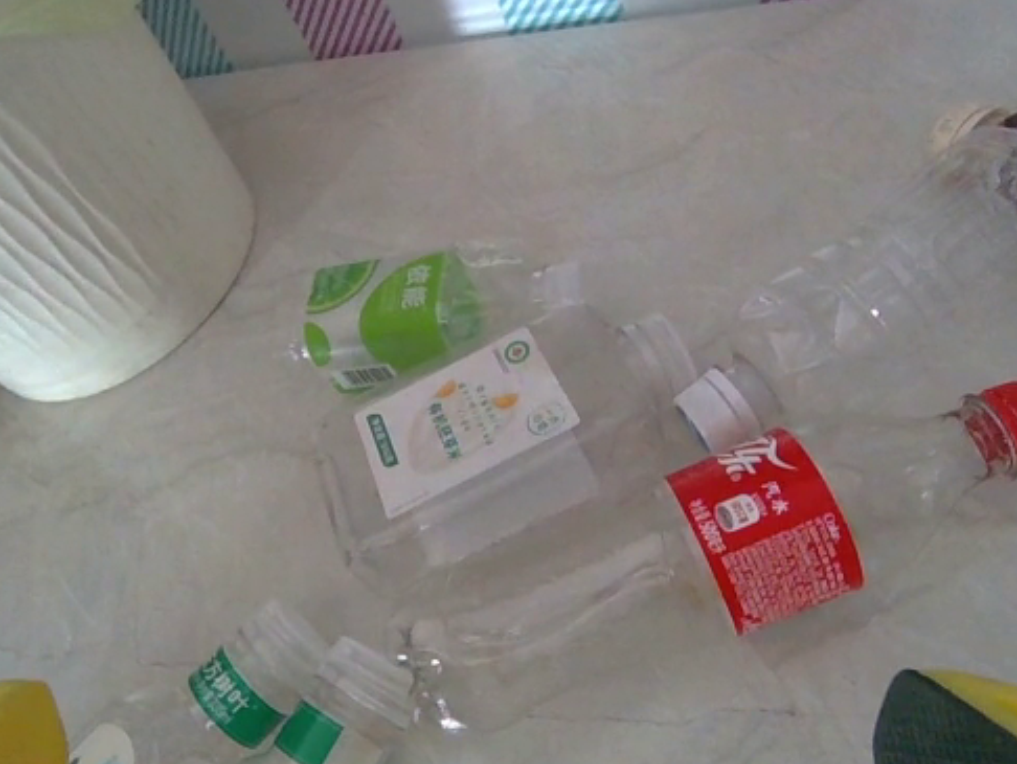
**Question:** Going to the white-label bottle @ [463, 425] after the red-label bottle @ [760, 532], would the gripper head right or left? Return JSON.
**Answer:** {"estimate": "left"}

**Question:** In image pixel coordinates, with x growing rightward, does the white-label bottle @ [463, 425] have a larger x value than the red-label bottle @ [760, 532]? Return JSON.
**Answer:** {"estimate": "no"}

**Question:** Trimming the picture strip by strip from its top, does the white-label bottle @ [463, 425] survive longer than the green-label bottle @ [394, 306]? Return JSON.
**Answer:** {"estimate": "yes"}

